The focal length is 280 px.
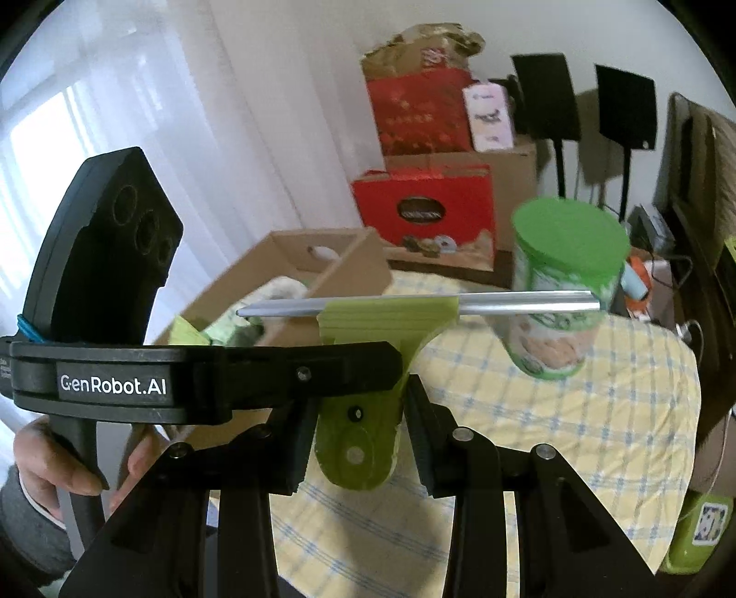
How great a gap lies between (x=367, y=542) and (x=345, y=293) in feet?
0.848

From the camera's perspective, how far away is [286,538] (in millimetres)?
182

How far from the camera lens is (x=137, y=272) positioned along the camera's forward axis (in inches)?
4.09

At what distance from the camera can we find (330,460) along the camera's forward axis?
0.367 feet

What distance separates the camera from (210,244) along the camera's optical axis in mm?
454

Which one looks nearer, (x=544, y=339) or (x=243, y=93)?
(x=544, y=339)

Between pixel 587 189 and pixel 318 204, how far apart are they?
2.941ft

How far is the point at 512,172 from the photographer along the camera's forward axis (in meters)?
0.499

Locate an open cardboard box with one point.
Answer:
(322,262)

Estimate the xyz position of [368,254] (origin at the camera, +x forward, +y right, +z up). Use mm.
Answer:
(345, 9, 63)

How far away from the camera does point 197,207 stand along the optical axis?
40.4cm

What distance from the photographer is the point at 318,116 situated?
43.2 cm

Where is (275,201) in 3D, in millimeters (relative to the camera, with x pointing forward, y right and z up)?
(437, -144, 173)

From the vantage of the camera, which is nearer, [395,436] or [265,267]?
[395,436]

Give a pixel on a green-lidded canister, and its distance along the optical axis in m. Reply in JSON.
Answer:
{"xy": [566, 276], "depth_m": 0.151}

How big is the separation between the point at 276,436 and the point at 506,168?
638 millimetres

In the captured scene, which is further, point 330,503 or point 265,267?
point 265,267

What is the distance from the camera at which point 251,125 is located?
374 mm

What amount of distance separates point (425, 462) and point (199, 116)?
520 millimetres
